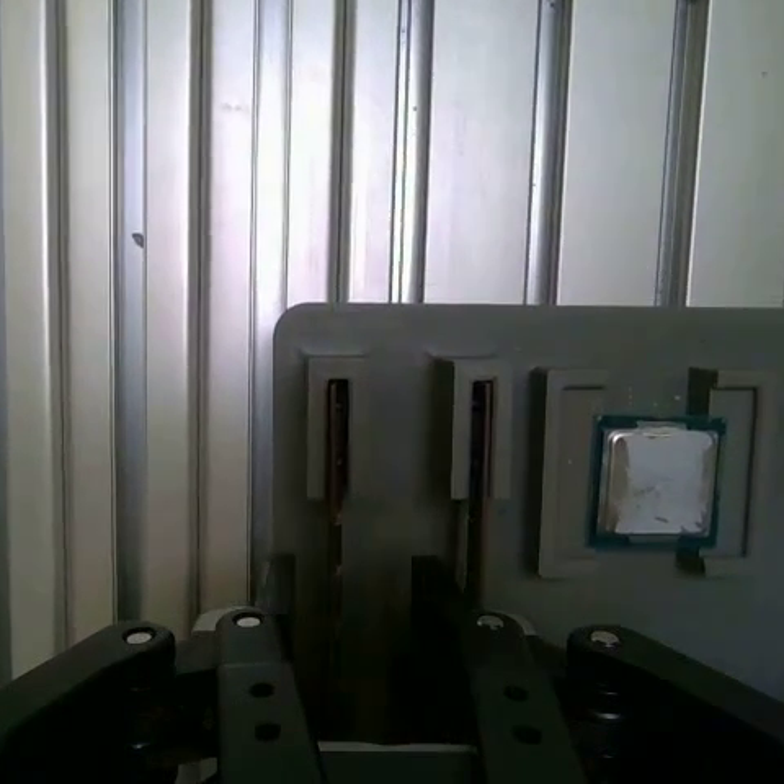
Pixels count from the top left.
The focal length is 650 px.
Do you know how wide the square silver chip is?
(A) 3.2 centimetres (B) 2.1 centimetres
A
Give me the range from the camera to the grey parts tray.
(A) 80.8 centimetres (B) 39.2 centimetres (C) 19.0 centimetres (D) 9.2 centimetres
C
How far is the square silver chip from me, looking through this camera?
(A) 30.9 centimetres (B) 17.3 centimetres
B
